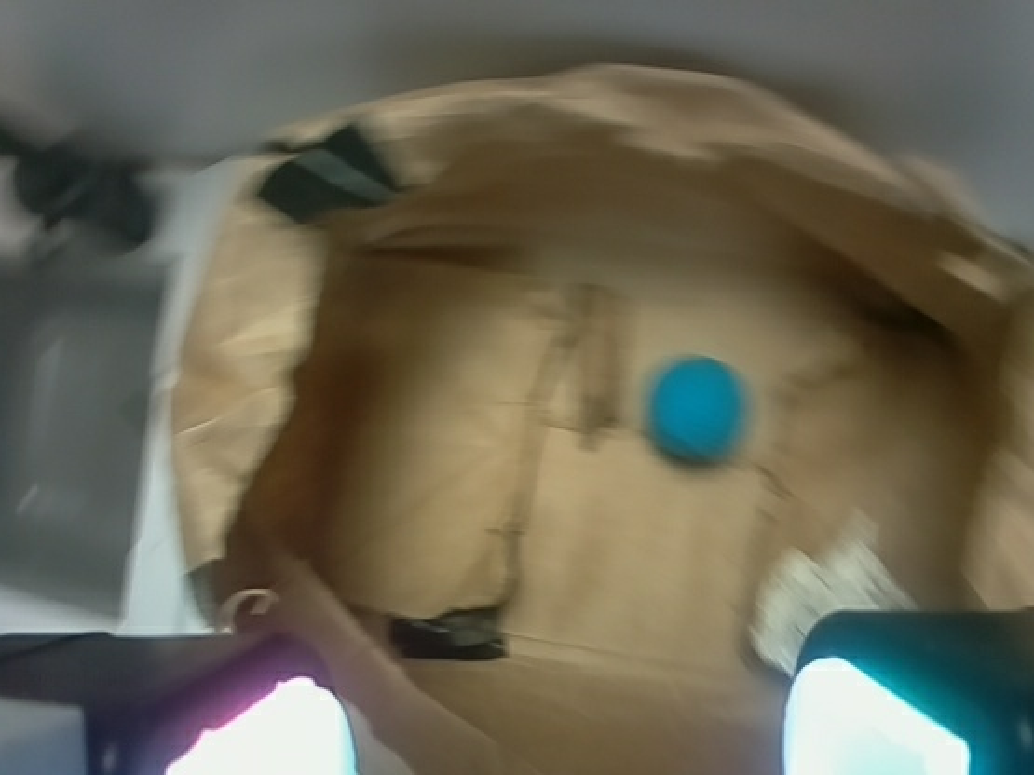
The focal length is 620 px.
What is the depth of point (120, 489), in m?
0.28
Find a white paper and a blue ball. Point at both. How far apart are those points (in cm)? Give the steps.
White paper: pixel (815, 589), depth ≈ 24.6 cm
Blue ball: pixel (697, 410), depth ≈ 23.1 cm
Difference in the image plane ≈ 8.8 cm
Depth difference = 24.6 - 23.1 = 1.5 cm
Straight-line distance = √(difference in the image plane² + depth difference²) = √(8.8² + 1.5²) = 8.9 cm
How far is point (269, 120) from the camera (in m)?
0.26
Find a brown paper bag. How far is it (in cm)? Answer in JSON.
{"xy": [258, 390], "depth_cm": 16.4}
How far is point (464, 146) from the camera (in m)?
0.20
